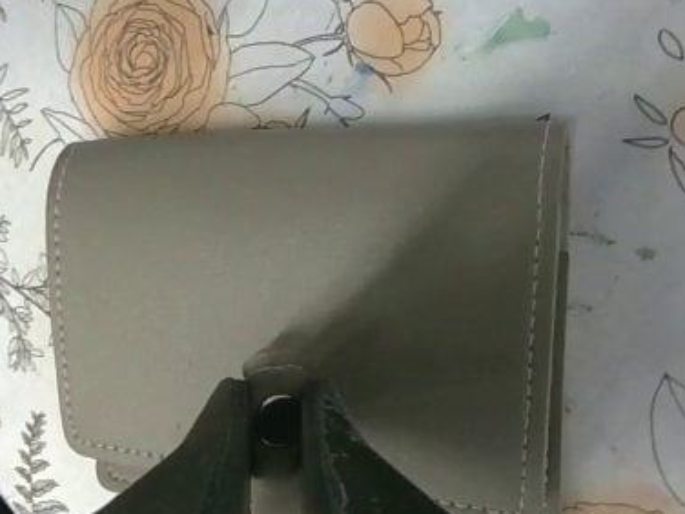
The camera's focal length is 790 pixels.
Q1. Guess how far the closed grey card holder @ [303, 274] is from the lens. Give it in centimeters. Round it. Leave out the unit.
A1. 15

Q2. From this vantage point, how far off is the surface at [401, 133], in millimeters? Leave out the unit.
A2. 147

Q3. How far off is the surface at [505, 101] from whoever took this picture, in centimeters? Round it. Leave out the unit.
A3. 15

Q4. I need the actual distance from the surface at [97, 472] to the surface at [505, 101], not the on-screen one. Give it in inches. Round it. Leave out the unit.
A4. 5

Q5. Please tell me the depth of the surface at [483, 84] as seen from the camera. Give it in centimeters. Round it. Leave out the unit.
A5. 15

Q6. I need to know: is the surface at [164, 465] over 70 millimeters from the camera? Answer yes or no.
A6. yes

